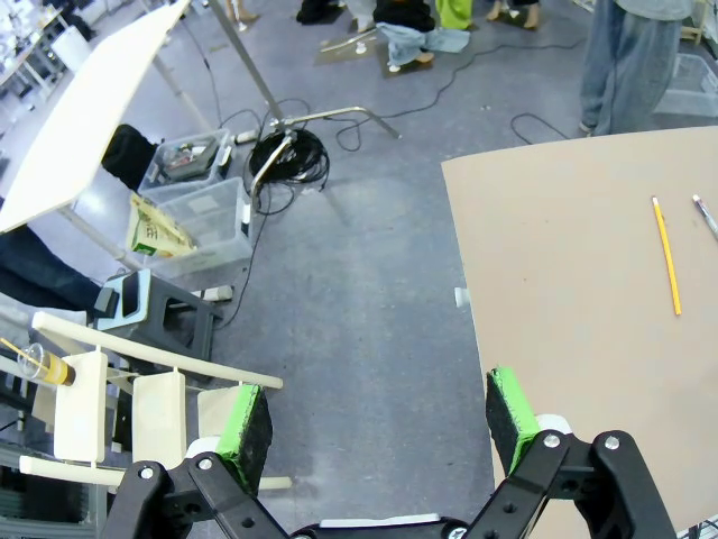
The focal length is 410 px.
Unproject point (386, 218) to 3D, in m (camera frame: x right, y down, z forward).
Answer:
(0.116, -0.231, 1.669)

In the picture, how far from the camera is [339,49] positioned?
2.319 metres

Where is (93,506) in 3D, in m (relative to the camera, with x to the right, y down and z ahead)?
(-1.157, 1.016, 1.295)

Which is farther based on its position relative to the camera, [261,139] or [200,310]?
[261,139]

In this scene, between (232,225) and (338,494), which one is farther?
(232,225)

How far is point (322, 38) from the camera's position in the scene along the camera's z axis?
2.436 metres

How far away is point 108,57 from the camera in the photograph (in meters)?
1.400

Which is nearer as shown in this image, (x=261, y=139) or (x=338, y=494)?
(x=338, y=494)

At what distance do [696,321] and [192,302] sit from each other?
1.570 metres

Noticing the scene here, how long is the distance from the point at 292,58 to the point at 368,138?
1050mm

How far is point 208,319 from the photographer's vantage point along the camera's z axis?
1.589 metres

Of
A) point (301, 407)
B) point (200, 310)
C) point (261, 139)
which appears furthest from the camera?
point (261, 139)

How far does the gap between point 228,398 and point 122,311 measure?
0.487m

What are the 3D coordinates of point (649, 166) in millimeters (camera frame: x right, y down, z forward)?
(461, -171, 513)

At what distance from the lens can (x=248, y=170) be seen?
6.560ft

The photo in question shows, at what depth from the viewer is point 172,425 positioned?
1.080 meters

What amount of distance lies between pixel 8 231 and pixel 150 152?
1.167 meters

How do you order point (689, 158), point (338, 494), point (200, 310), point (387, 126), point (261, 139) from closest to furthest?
point (689, 158) < point (338, 494) < point (200, 310) < point (387, 126) < point (261, 139)

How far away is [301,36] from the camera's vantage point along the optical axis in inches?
99.64

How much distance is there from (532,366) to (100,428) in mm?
991

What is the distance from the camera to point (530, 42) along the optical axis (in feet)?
6.338

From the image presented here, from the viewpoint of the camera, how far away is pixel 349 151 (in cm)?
189.4

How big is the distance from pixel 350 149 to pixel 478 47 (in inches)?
39.63
